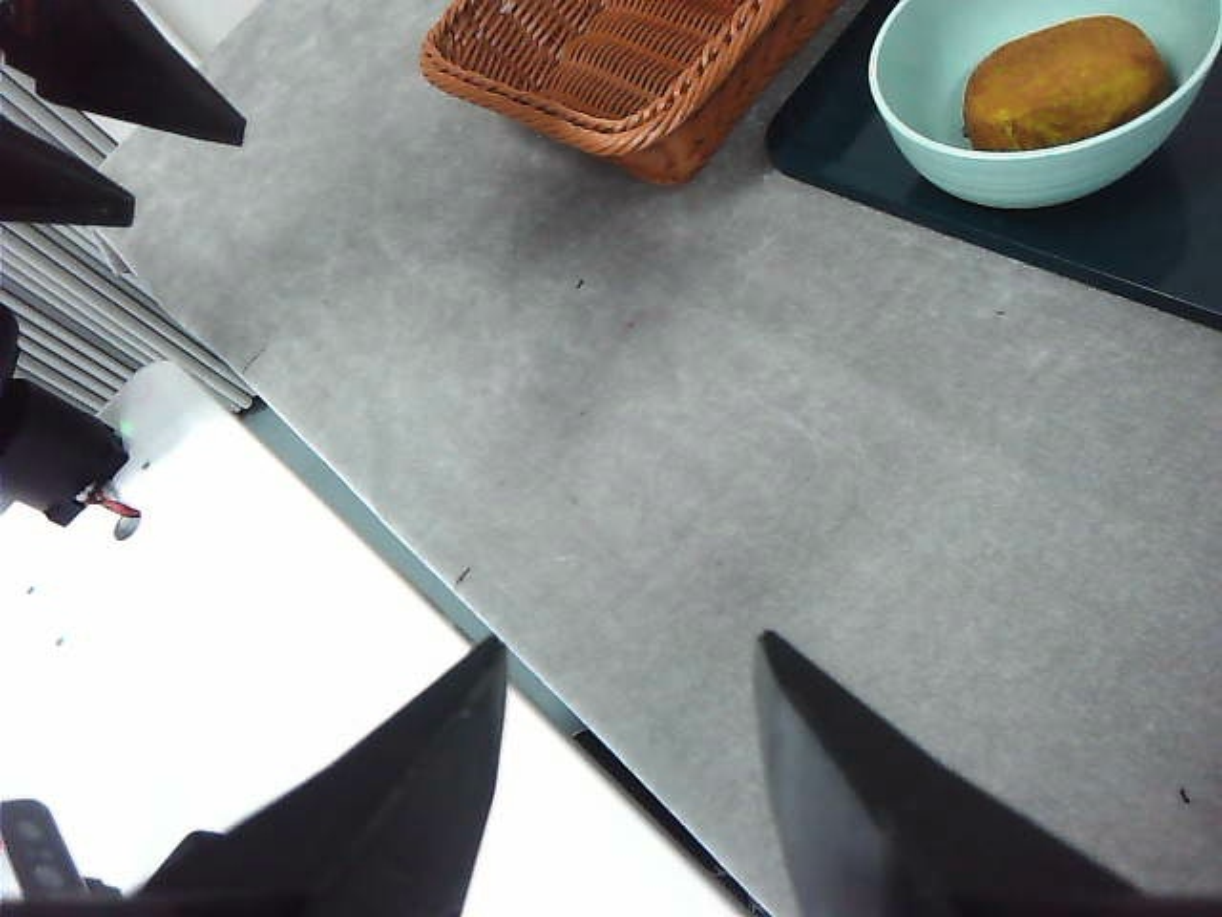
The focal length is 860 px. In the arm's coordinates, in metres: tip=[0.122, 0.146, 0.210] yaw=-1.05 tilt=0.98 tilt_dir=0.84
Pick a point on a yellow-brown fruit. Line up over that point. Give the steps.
Yellow-brown fruit: at (1066, 81)
Going straight down, the gripper lands at: (879, 840)
Gap right in the picture: about 0.112 m
Gap up in the picture: about 0.246 m
Picture right, in the arm's axes = (cos(yaw), sin(yaw)) = (cos(-1.05), sin(-1.05)) = (0.498, -0.867)
Picture up, in the arm's axes = (-sin(yaw), cos(yaw)) = (0.867, 0.498)
Move = gap right * picture right + gap up * picture up = 0.112 * (0.498, -0.867) + 0.246 * (0.867, 0.498) = (0.269, 0.025) m
Goal = tip + move = (0.122, 0.146) + (0.269, 0.025) = (0.391, 0.171) m
Distance to move = sqrt(0.269^2 + 0.025^2) = 0.270 m
Lined up before moving (within 0.02 m)? 0.270 >= 0.02, so no
